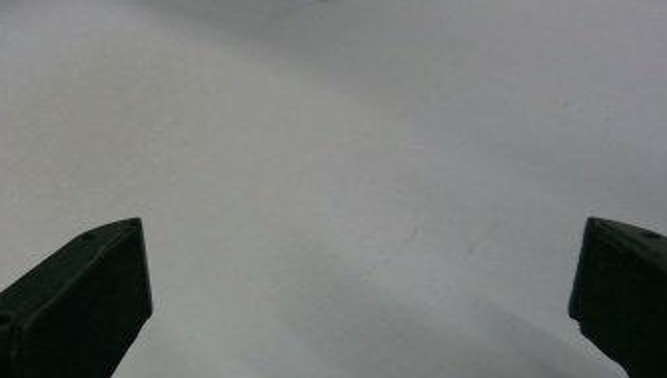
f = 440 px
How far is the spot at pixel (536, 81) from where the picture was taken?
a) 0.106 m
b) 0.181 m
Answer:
b
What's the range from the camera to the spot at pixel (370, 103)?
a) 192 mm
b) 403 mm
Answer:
a
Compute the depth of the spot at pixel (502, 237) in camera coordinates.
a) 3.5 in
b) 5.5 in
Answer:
b
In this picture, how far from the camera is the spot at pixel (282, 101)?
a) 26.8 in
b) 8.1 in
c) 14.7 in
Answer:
b
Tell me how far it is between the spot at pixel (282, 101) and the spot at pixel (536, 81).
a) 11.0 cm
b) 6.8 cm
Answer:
a
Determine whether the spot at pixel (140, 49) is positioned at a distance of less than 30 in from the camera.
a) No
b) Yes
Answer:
b
